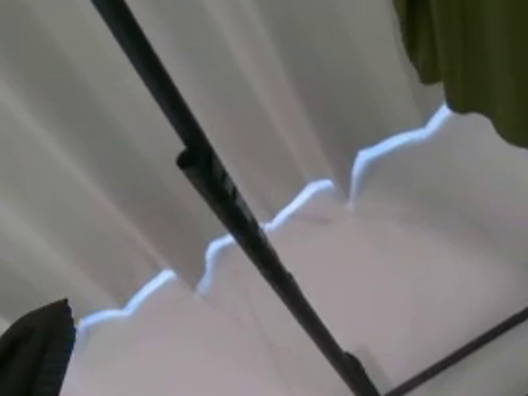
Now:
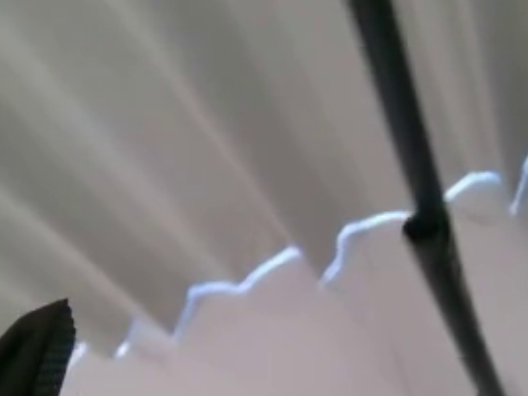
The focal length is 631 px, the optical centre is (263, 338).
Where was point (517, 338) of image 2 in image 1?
[365, 311]
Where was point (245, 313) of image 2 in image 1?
[133, 335]
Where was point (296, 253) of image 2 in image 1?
[171, 274]
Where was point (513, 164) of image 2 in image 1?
[342, 169]
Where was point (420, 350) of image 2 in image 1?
[287, 336]
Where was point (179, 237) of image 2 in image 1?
[60, 271]
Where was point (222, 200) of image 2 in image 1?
[93, 231]
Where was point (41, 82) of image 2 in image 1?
out of view
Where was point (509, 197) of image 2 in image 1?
[344, 197]
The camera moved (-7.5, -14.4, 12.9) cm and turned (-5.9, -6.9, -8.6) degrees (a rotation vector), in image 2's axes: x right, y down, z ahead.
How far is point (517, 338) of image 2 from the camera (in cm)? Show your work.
Same point in image 1: (365, 311)
Lens distortion: small
With the camera's turn undone = (365, 311) rotated by (5.9, 6.9, 8.6) degrees = (454, 266)
Parallax in y = 266 − 338 = -72 px
Pixels from centre = 266 − 338 = -72 px
Depth = (focal length × move down − pixels from centre × move ahead) / parallax = (631 × (-14.4) − (-72) × 12.9) / (-72) = (-9086.4 − (-928.8)) / (-72) = -8157.6 / (-72) = 113.3 cm
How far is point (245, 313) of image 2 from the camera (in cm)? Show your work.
Same point in image 1: (133, 335)
Lens distortion: small
With the camera's turn undone = (133, 335) rotated by (5.9, 6.9, 8.6) degrees = (217, 257)
Parallax in y = 257 − 313 = -56 px
Pixels from centre = 257 − 338 = -81 px
Depth = (focal length × move down − pixels from centre × move ahead) / parallax = (631 × (-14.4) − (-81) × 12.9) / (-56) = (-9086.4 − (-1044.9)) / (-56) = -8041.5 / (-56) = 143.6 cm
